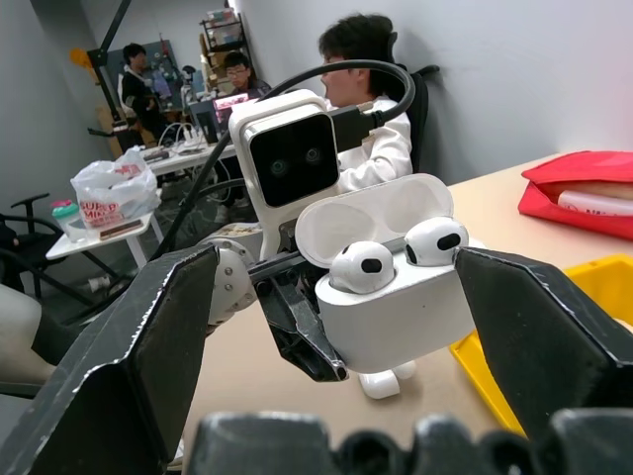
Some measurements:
What's the distance from my viewpoint to the surface at (318, 153)? I need it in centimetres. Just the number.
18.3
Which has the larger depth value, the surface at (122, 299) or the surface at (557, 198)?
surface at (557, 198)
how far behind the surface at (322, 376), depth-wise, is the surface at (368, 161)? I need it in centimetres. Just the number.
88.3
What's the distance to the surface at (394, 160) from the camera position? I need it in centimetres. Just the number.
100.9
Let me know the depth of the surface at (497, 349). I need it in centimetres. Just the number.
8.3
dist the surface at (394, 160) to the surface at (318, 153)? I need it in centimetres. Just the number.
86.8
